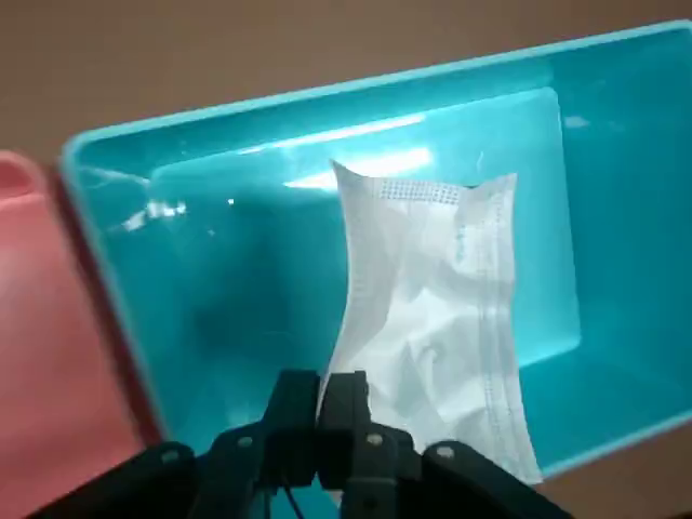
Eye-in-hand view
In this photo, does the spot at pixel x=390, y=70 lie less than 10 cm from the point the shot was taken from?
no
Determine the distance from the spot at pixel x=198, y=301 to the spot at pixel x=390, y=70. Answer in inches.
8.0 in or so.
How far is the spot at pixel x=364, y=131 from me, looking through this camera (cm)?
It's about 28.7 cm away.
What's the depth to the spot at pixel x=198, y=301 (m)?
Its depth is about 0.281 m.
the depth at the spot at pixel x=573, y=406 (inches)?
Looks like 11.8 in.
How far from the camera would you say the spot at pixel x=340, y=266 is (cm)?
Roughly 30.0 cm from the viewpoint.
